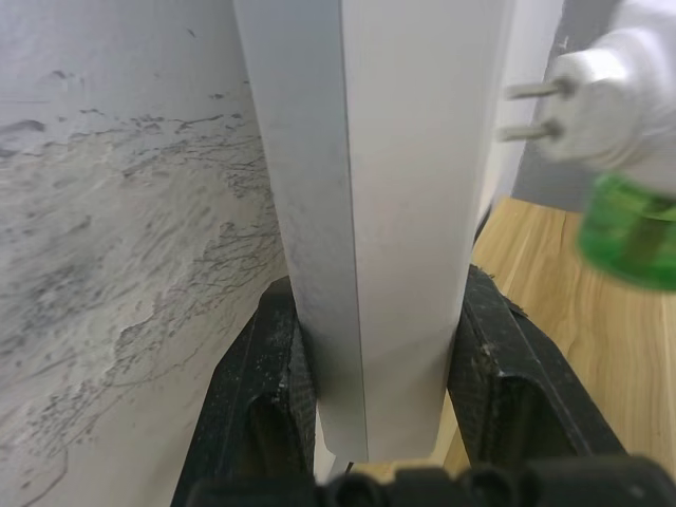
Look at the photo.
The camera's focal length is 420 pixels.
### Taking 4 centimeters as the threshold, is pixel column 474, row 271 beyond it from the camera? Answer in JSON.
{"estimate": true}

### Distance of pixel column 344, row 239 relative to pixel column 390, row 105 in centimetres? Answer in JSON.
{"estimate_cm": 1.8}

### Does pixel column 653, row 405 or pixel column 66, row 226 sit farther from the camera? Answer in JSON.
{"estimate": "pixel column 653, row 405"}

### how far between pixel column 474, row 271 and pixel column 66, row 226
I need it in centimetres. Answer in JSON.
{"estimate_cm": 6.9}

